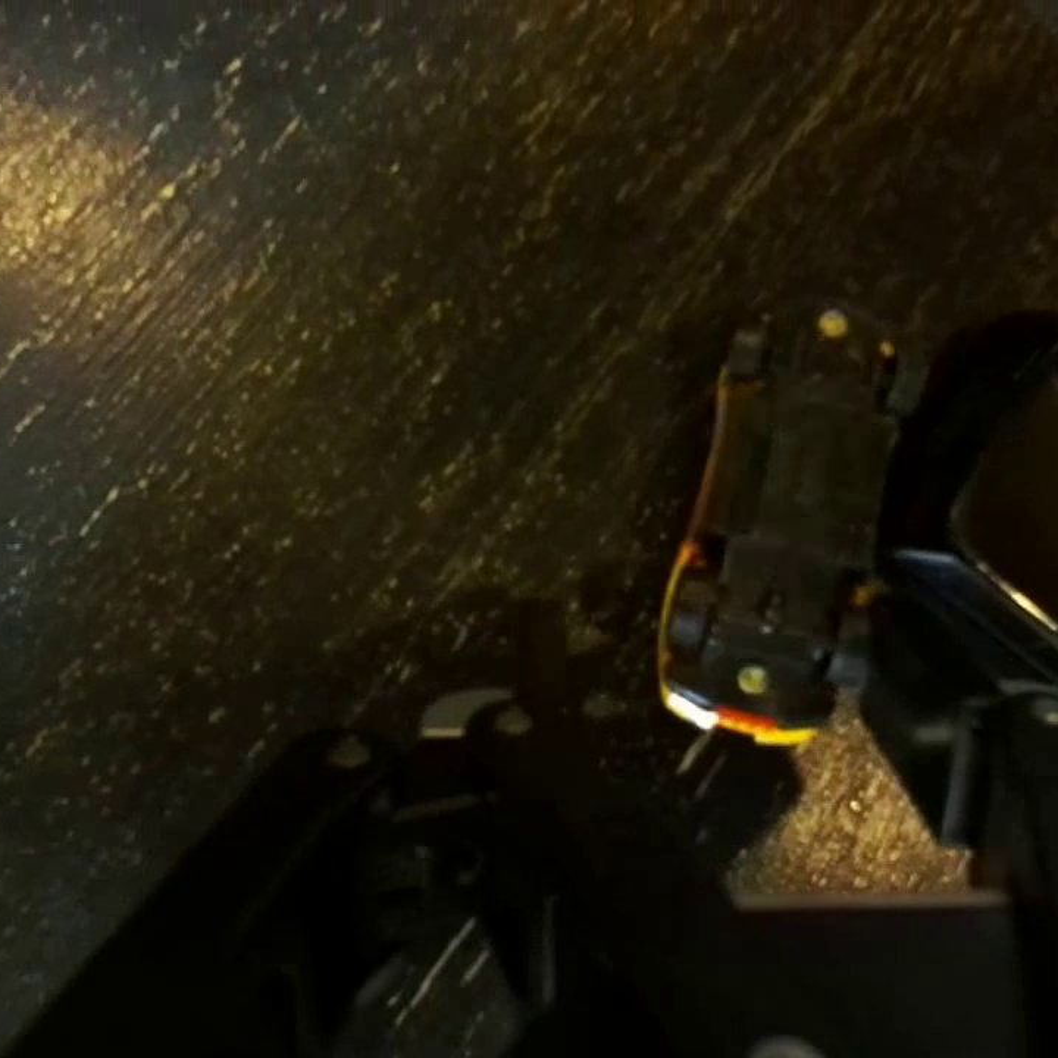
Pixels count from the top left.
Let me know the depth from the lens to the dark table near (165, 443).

Roughly 6.6 in.

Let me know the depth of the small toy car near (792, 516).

Roughly 6.7 in.

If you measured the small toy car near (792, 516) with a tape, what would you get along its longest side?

2.8 in end to end.

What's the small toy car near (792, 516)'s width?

Best guess: 1.1 in.

